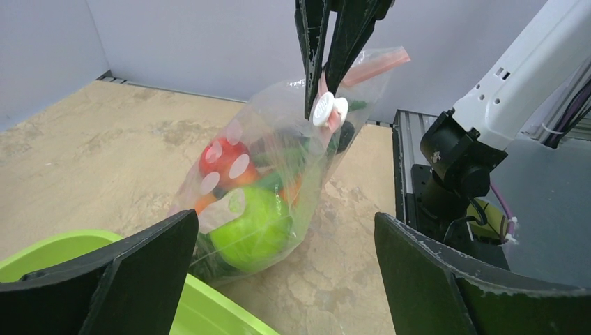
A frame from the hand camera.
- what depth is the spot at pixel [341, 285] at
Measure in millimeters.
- 360mm.
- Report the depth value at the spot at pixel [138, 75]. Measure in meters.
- 0.778m.
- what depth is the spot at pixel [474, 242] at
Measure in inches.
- 16.1in.
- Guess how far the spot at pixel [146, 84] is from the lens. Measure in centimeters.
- 78.9cm.
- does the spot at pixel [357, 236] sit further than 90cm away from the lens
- No.
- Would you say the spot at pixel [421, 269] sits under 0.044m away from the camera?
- No.
